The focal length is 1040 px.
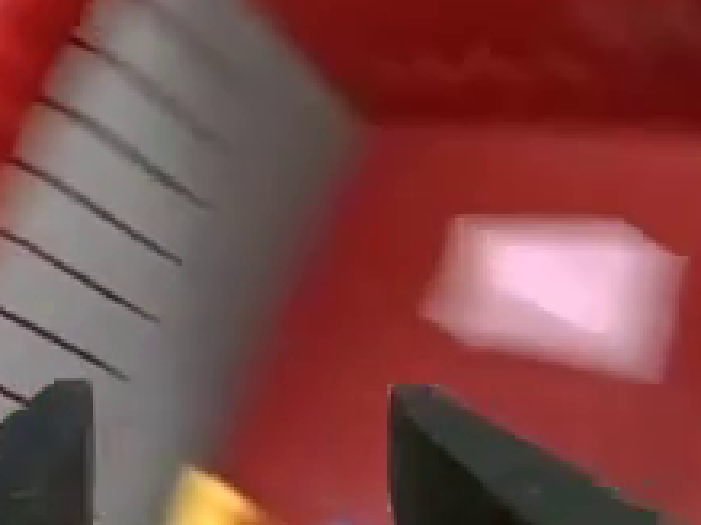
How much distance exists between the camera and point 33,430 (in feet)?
0.29

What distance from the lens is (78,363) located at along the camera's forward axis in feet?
1.65

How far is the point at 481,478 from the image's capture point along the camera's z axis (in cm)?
8.6

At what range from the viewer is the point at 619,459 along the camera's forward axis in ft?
1.50
